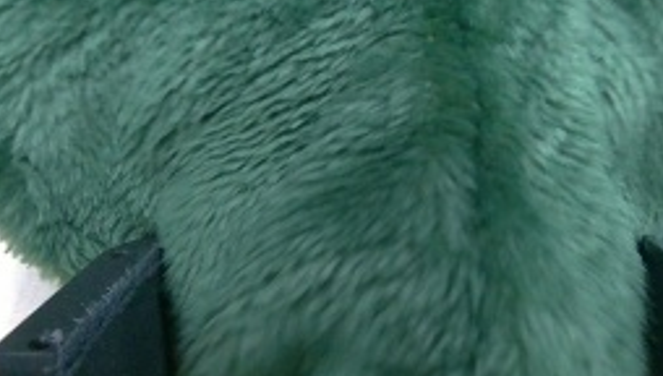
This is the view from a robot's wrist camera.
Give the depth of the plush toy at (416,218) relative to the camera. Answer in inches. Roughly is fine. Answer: 3 in.
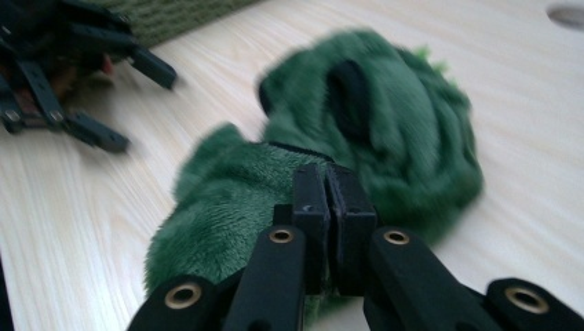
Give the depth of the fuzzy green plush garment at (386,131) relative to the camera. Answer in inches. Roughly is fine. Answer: 6 in.
